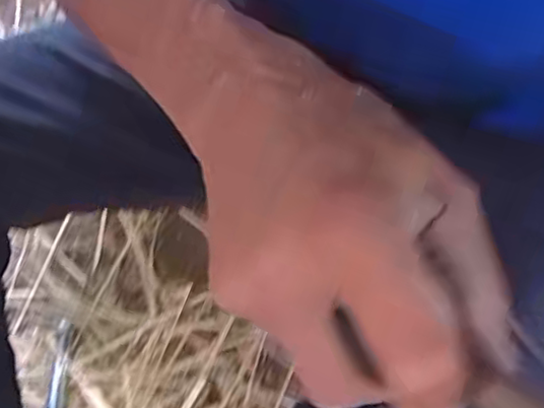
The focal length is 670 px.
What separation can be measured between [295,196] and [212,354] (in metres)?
0.66

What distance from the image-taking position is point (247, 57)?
0.26 m

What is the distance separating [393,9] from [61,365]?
63.1 cm

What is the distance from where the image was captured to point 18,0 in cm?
109.3

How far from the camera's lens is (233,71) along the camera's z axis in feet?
0.86

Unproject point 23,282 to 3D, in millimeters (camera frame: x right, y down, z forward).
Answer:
(-335, 105, 862)

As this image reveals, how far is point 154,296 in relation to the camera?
2.875 feet

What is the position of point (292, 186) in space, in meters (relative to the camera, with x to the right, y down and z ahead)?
(0.005, -0.005, 0.208)

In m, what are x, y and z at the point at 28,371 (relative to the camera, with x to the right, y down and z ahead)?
(-0.312, 0.215, 0.810)

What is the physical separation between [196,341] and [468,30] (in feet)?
1.92

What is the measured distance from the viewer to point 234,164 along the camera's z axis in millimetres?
229

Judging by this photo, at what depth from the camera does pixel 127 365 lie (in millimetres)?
823

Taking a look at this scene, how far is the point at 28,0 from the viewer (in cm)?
110.0

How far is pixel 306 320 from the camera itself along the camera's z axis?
0.21m

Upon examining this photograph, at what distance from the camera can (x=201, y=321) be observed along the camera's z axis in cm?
85.0
